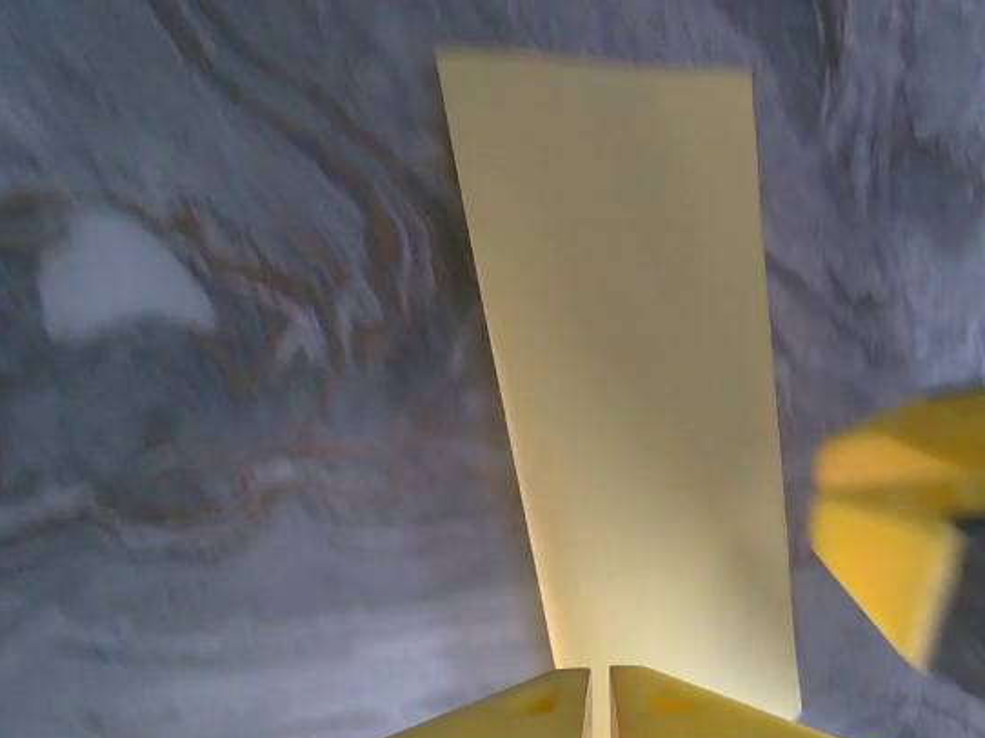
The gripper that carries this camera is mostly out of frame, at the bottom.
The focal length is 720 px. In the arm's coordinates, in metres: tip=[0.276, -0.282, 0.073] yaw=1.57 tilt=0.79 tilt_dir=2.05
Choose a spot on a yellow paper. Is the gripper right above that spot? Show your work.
Yellow paper: at (607, 173)
Spot straight below the gripper: (392, 595)
Offset right in the image: about 0.054 m
Offset up in the image: about 0.086 m
Image right, in the arm's axes = (cos(yaw), sin(yaw)) = (cos(1.57), sin(1.57)) = (0.001, 1.000)
Image up, in the arm's axes = (-sin(yaw), cos(yaw)) = (-1.000, 0.001)
Move = offset right * image right + offset up * image up = 0.054 * (0.001, 1.000) + 0.086 * (-1.000, 0.001) = (-0.086, 0.054) m
New position = tip + move = (0.276, -0.282) + (-0.086, 0.054) = (0.190, -0.228) m
Distance to move = sqrt((-0.086)^2 + 0.054^2) = 0.102 m
Lined up (within 0.02 m)? 0.102 >= 0.02, so no
